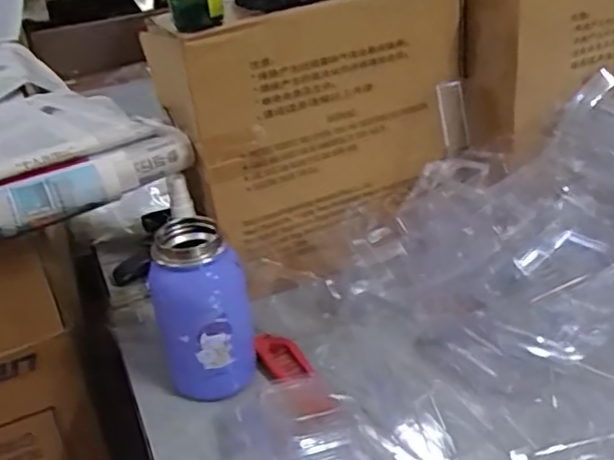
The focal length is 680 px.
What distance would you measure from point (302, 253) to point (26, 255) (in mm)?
264

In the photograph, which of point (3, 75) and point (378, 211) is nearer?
point (378, 211)

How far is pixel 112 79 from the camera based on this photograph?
1566mm

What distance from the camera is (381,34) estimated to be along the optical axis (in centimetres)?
62.7

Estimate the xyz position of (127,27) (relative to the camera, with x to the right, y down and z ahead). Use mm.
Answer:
(-382, -433, 1454)

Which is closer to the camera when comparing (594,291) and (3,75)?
(594,291)

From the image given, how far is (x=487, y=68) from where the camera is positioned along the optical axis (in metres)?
0.665

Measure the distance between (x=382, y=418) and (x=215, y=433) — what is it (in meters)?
0.132

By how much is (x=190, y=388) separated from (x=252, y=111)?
0.808ft

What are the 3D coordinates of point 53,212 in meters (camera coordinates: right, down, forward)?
(-0.210, -0.015, 0.566)

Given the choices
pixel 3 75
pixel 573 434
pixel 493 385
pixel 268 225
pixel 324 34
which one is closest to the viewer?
pixel 573 434

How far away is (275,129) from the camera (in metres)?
0.628

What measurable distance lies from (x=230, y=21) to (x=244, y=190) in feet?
0.504

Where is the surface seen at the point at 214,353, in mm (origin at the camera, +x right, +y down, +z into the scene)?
(-73, 98, 542)

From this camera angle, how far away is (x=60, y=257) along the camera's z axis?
703mm

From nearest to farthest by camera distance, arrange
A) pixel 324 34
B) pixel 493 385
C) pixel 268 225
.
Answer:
pixel 493 385 < pixel 324 34 < pixel 268 225

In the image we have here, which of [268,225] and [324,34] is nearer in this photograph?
[324,34]

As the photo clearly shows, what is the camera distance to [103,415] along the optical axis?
762 mm

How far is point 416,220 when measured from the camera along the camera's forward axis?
2.218 ft

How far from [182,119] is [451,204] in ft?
0.878

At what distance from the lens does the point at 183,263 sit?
50.9 cm

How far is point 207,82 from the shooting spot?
60.6cm

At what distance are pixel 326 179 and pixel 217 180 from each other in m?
0.113
